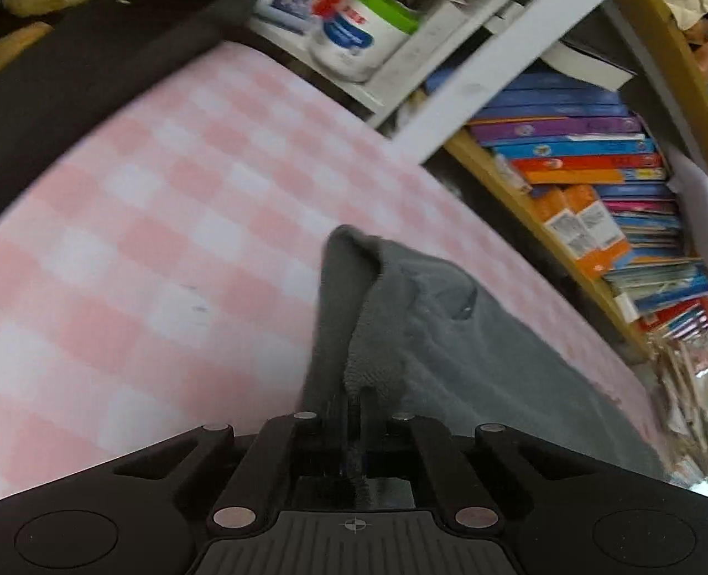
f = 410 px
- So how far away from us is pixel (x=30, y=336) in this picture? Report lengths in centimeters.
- about 11 centimeters
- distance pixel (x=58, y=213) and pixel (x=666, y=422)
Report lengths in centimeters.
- about 87 centimeters
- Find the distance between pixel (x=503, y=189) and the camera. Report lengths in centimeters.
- about 44 centimeters
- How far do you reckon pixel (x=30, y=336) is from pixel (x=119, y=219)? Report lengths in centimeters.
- about 7 centimeters
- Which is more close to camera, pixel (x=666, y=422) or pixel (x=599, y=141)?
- pixel (x=599, y=141)
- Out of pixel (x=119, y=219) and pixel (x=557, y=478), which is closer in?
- pixel (x=557, y=478)
